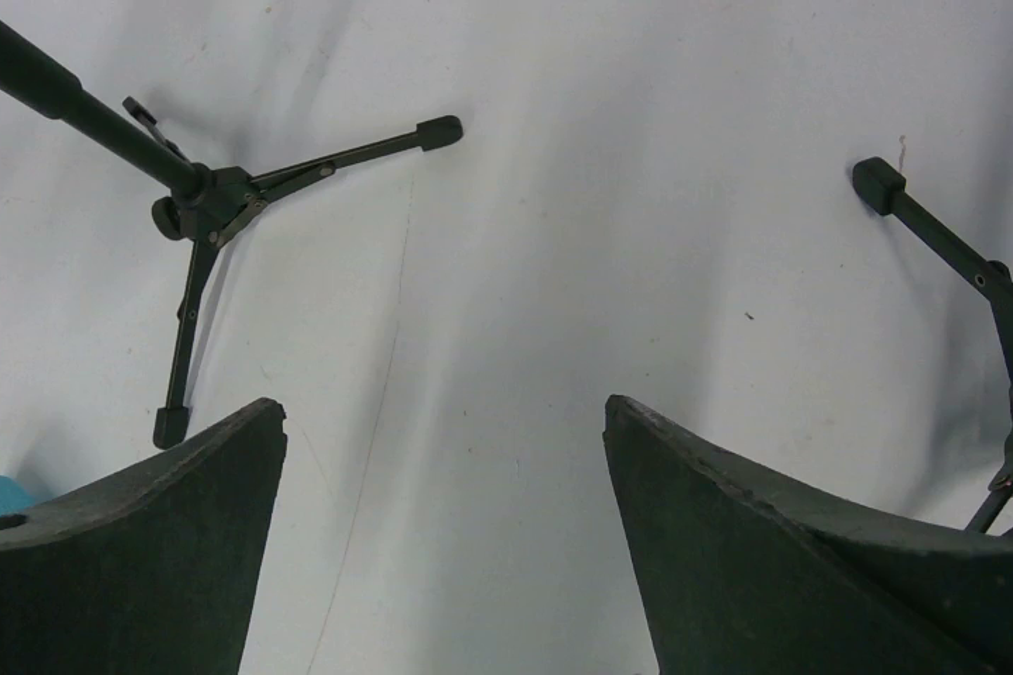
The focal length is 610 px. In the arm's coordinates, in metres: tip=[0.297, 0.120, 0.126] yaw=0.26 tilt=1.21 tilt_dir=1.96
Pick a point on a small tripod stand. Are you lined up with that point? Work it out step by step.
Small tripod stand: at (223, 197)
Spot straight below the gripper: (531, 458)
Gap right in the picture ≈ -0.133 m
Gap up in the picture ≈ 0.121 m
Picture right, in the arm's axes = (cos(yaw), sin(yaw)) = (cos(0.26), sin(0.26)) = (0.966, 0.257)
Picture up, in the arm's axes = (-sin(yaw), cos(yaw)) = (-0.257, 0.966)
Move = gap right · picture right + gap up · picture up = -0.133 · (0.966, 0.257) + 0.121 · (-0.257, 0.966) = (-0.160, 0.083) m
Target = tip + move = (0.297, 0.120) + (-0.160, 0.083) = (0.137, 0.203) m
Length of the move = √((-0.160)² + 0.083²) = 0.180 m
Lined up (within 0.02 m)? 0.180 ≥ 0.02, so no
